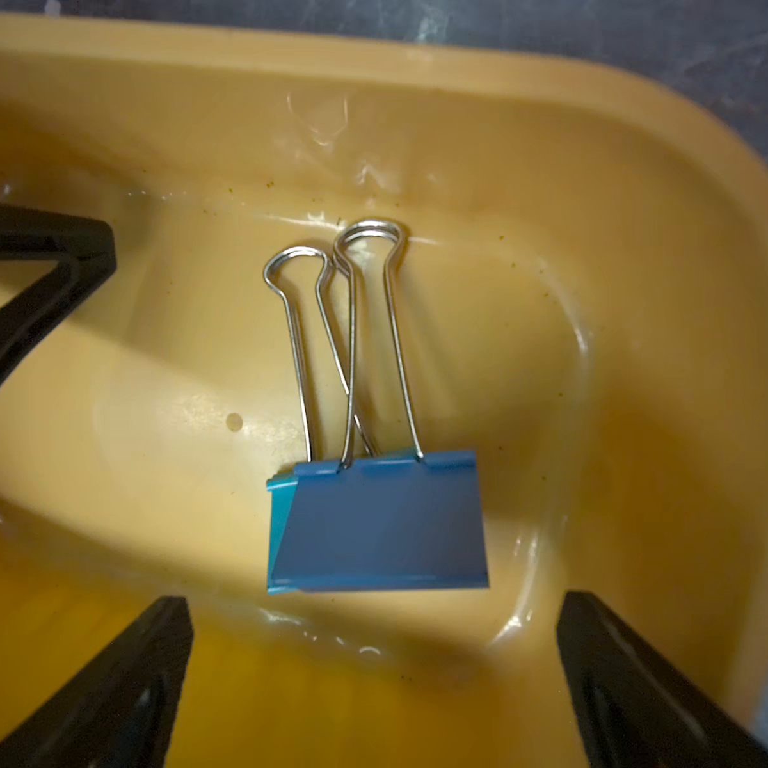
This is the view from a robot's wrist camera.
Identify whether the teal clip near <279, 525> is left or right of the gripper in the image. left
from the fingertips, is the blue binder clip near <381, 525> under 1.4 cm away No.
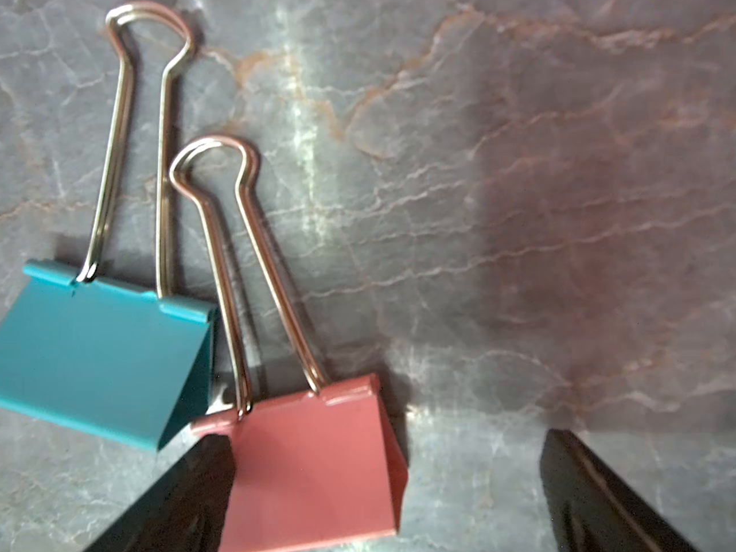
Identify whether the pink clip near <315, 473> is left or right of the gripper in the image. left
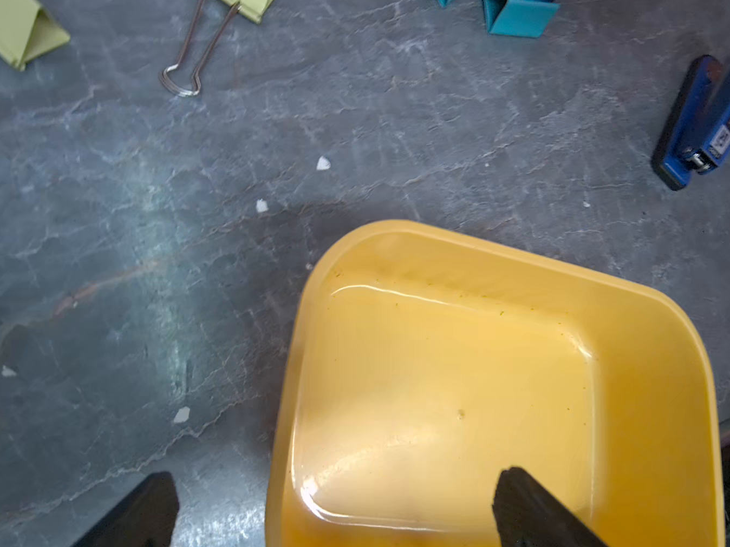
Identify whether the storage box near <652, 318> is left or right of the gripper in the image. right
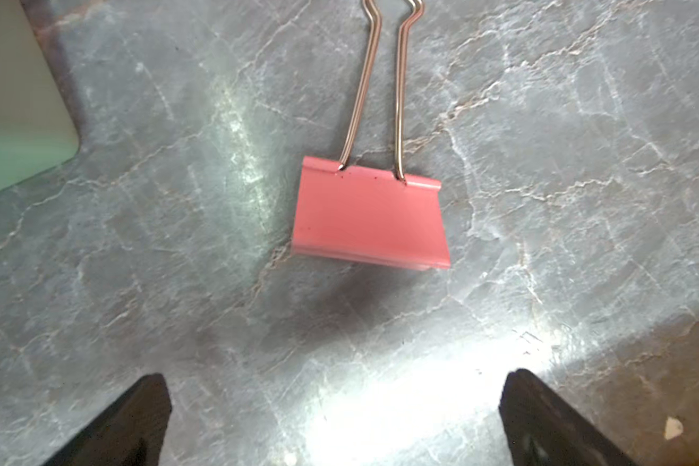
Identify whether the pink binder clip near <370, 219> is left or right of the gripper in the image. right
